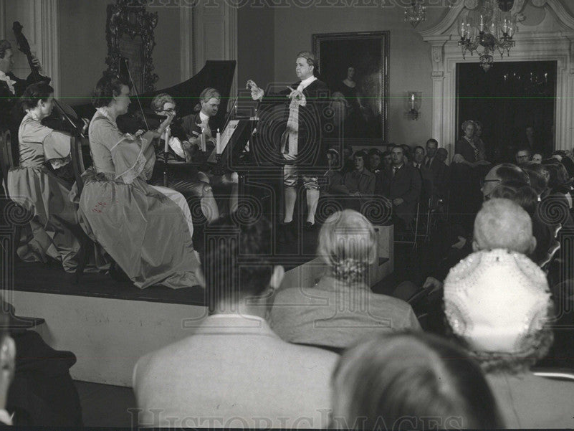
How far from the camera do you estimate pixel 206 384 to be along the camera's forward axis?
1.83 meters

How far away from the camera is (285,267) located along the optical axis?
457cm

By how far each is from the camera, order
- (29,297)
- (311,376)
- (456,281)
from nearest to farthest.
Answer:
(311,376), (456,281), (29,297)

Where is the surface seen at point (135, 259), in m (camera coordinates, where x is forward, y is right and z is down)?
(4.10, -0.83, 0.24)

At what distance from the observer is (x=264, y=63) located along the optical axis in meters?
11.8

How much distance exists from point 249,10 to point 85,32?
3.82 meters

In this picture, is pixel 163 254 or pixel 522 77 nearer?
pixel 163 254

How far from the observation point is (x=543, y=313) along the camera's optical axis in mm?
2223

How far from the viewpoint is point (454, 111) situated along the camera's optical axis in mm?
11165

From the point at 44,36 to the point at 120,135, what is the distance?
3.48 m

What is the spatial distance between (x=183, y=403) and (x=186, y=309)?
1816 mm

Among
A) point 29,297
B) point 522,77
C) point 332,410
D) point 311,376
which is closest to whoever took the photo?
point 332,410

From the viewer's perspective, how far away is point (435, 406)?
1.06m

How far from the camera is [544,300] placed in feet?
7.31

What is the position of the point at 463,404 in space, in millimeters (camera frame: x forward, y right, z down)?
(1065, 251, 268)

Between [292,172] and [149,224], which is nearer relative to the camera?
[149,224]

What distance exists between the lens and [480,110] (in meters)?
11.2

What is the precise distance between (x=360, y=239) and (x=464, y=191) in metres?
6.31

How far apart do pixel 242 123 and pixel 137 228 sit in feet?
4.10

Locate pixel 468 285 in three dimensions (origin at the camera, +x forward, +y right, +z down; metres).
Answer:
(2.27, 0.55, 0.21)

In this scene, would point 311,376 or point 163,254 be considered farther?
point 163,254

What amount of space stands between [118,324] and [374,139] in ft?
26.9

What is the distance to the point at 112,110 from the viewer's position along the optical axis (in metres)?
4.14
